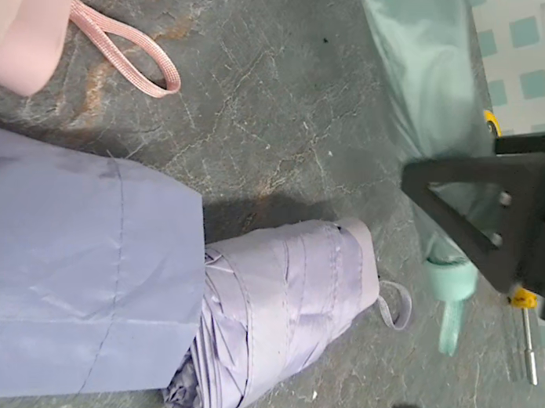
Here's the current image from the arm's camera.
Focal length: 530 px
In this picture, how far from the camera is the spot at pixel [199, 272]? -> 21.8 cm
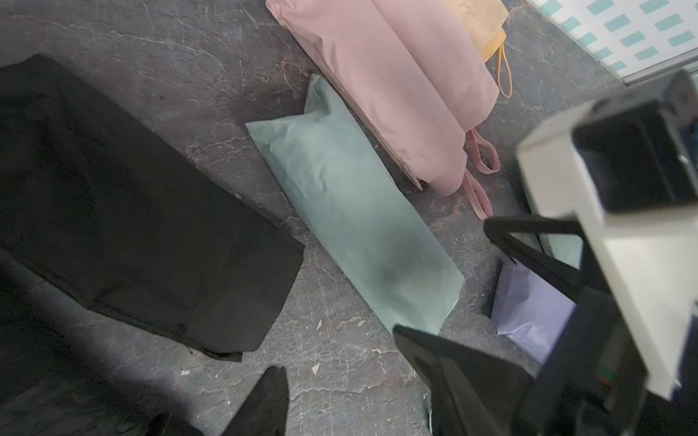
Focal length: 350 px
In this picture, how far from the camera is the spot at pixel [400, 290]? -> 23.3 cm
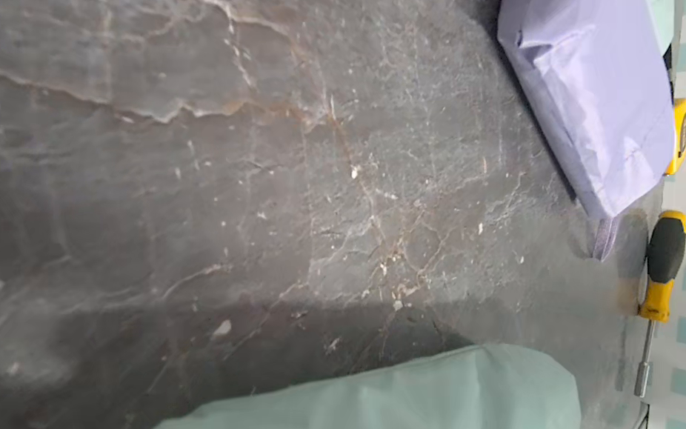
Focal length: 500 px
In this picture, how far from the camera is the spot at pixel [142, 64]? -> 9.6 cm
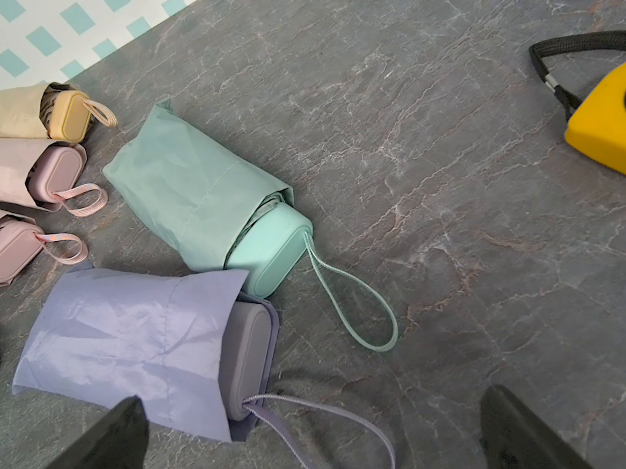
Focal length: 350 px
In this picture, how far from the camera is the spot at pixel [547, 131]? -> 19.3 cm
